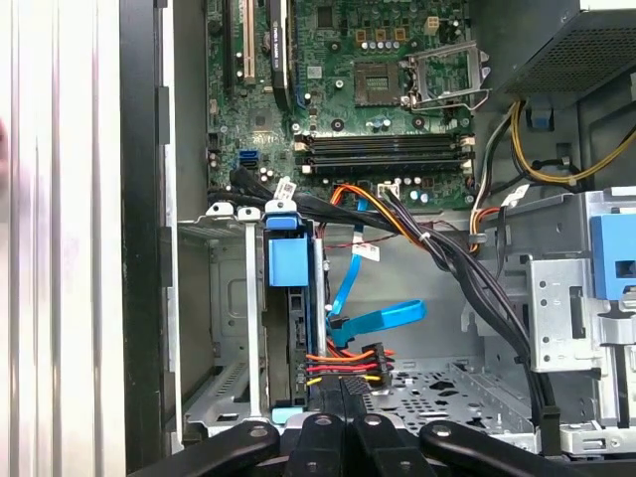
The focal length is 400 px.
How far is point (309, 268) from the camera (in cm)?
22.8
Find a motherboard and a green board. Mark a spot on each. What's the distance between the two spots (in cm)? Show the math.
Motherboard: pixel (332, 93), depth ≈ 36.6 cm
Green board: pixel (330, 52), depth ≈ 36.8 cm
Gap across the image ≈ 4.0 cm
Depth gap = 36.8 - 36.6 = 0.2 cm
Distance = √(gap across the image² + depth gap²) = √(4.0² + 0.2²) = 4.0 cm
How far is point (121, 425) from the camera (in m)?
0.371
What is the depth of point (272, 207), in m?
0.218
